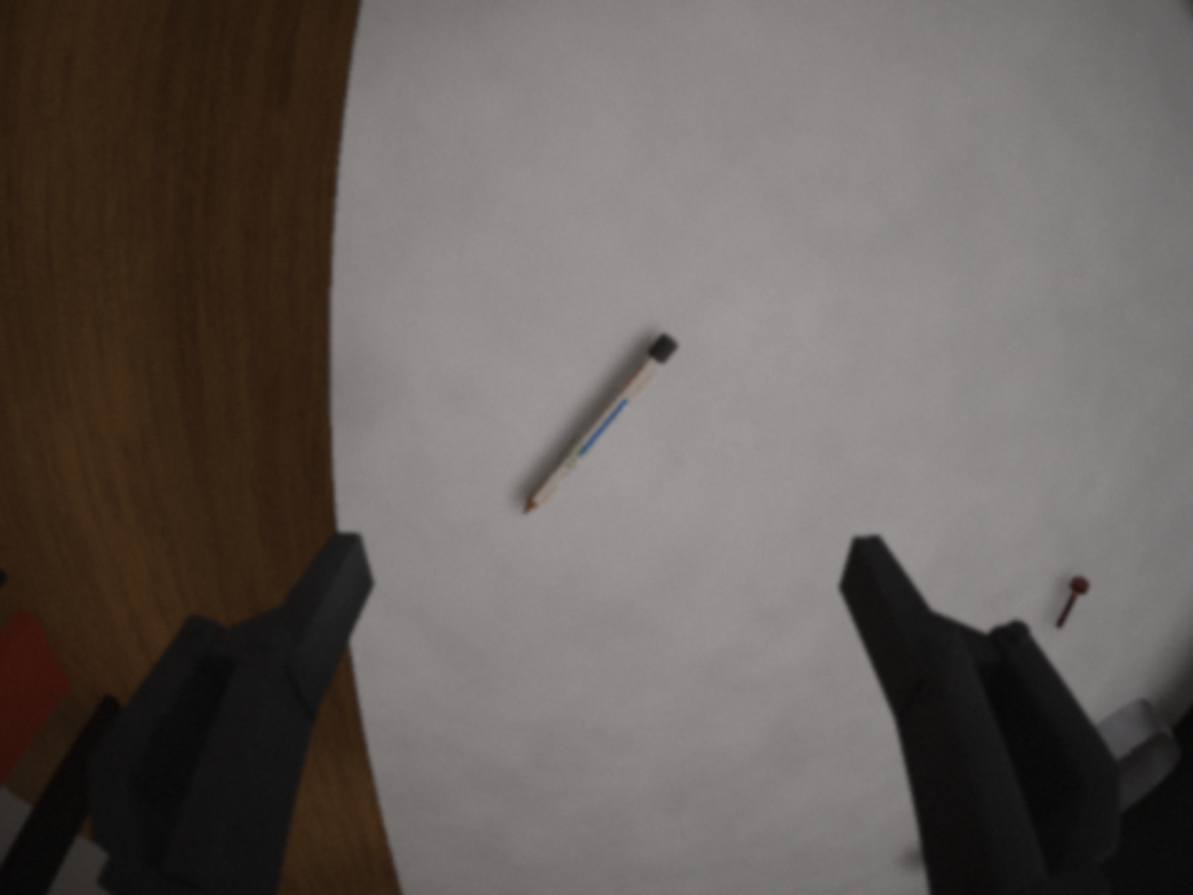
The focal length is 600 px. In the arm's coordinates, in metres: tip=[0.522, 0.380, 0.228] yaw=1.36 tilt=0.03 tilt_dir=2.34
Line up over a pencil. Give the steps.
Pencil: pixel (601, 419)
Spot straight below the gripper: (602, 344)
Gap right in the picture ≈ -0.001 m
Gap up in the picture ≈ -0.030 m
Picture right, in the arm's axes = (cos(yaw), sin(yaw)) = (cos(1.36), sin(1.36)) = (0.209, 0.978)
Picture up, in the arm's axes = (-sin(yaw), cos(yaw)) = (-0.978, 0.209)
Move = gap right × picture right + gap up × picture up = -0.001 × (0.209, 0.978) + (-0.030) × (-0.978, 0.209) = (0.029, -0.007) m
New position = tip + move = (0.522, 0.380) + (0.029, -0.007) = (0.551, 0.373) m
Length of the move = √(0.029² + (-0.007)²) = 0.030 m
Lined up to begin with (within 0.02 m)? 0.030 ≥ 0.02, so no
